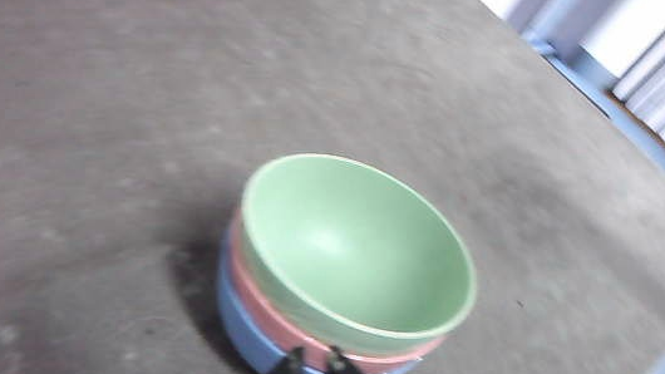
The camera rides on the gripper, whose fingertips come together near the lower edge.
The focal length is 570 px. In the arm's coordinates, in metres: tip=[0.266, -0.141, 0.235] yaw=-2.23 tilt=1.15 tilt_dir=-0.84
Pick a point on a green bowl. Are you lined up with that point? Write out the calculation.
Green bowl: pixel (353, 244)
Where the gripper would land, going straight down: below the picture
Offset right in the picture ≈ 0.098 m
Offset up in the picture ≈ 0.224 m
Picture right, in the arm's axes = (cos(yaw), sin(yaw)) = (cos(-2.23), sin(-2.23)) = (-0.612, -0.790)
Picture up, in the arm's axes = (-sin(yaw), cos(yaw)) = (0.790, -0.612)
Move = offset right * picture right + offset up * picture up = 0.098 * (-0.612, -0.790) + 0.224 * (0.790, -0.612) = (0.117, -0.215) m
New position = tip + move = (0.266, -0.141) + (0.117, -0.215) = (0.383, -0.356) m
Length of the move = sqrt(0.117^2 + (-0.215)^2) = 0.245 m
Lined up (within 0.02 m)? 0.245 >= 0.02, so no
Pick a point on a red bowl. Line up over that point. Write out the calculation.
Red bowl: pixel (270, 318)
Where the gripper would land, going straight down: below the picture
Offset right in the picture ≈ 0.026 m
Offset up in the picture ≈ 0.112 m
Picture right, in the arm's axes = (cos(yaw), sin(yaw)) = (cos(-2.23), sin(-2.23)) = (-0.612, -0.790)
Picture up, in the arm's axes = (-sin(yaw), cos(yaw)) = (0.790, -0.612)
Move = offset right * picture right + offset up * picture up = 0.026 * (-0.612, -0.790) + 0.112 * (0.790, -0.612) = (0.073, -0.089) m
New position = tip + move = (0.266, -0.141) + (0.073, -0.089) = (0.339, -0.230) m
Length of the move = sqrt(0.073^2 + (-0.089)^2) = 0.115 m
Lined up before moving (within 0.02 m)? 0.115 >= 0.02, so no
